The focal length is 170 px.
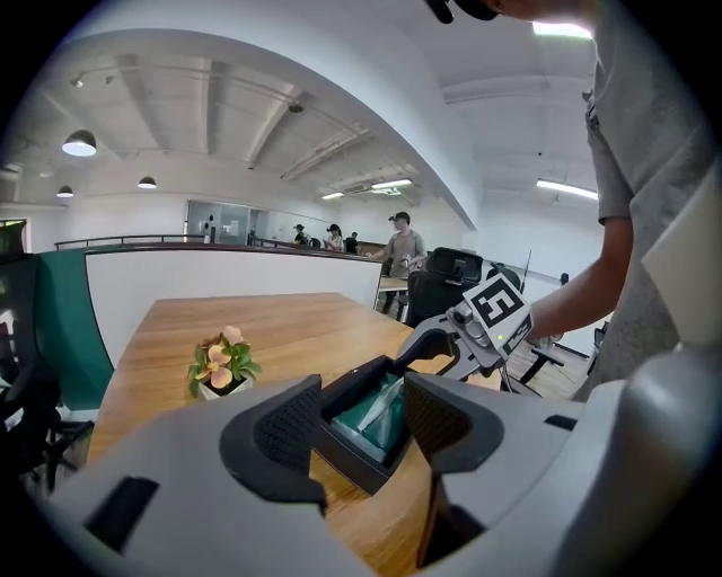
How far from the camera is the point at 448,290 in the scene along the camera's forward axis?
0.96 m

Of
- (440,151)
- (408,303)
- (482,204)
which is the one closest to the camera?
(408,303)

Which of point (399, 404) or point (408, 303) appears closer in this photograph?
point (399, 404)

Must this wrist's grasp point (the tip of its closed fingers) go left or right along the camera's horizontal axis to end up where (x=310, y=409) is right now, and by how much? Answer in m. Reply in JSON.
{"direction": "left", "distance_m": 0.037}

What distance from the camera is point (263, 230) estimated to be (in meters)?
4.95

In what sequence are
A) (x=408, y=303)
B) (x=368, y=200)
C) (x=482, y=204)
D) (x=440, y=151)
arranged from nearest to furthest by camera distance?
(x=408, y=303)
(x=440, y=151)
(x=482, y=204)
(x=368, y=200)

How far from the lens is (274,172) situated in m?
4.51

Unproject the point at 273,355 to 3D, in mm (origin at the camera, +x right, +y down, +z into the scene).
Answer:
(-233, 174, 409)

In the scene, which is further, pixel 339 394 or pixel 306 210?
pixel 306 210

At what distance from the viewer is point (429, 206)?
13.745 feet

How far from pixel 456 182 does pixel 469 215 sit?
1.00 metres

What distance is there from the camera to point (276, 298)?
826mm

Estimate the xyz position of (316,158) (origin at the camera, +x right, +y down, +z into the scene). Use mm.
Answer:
(-1109, -3290, 3544)

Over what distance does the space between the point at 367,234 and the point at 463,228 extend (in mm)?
2816

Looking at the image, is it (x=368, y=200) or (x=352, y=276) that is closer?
(x=352, y=276)

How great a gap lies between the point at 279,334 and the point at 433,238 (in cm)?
450.9

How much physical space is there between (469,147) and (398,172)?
1847 mm

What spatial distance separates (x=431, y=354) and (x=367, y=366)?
12.2cm

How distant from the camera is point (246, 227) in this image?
463.7 cm

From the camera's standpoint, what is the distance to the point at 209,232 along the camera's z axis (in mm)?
3935

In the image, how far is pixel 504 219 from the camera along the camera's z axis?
3017 millimetres

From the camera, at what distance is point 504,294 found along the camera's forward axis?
177mm

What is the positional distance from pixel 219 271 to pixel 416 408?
90.2 centimetres

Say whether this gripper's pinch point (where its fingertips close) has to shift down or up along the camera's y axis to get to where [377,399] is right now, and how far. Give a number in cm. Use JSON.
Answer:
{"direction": "down", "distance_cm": 10.7}

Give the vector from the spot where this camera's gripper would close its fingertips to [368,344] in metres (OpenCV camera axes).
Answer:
(0.017, 0.132, 0.458)

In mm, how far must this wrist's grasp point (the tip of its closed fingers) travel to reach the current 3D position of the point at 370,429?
146

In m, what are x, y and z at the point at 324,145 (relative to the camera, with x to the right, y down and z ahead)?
(-0.838, -3.302, 3.157)
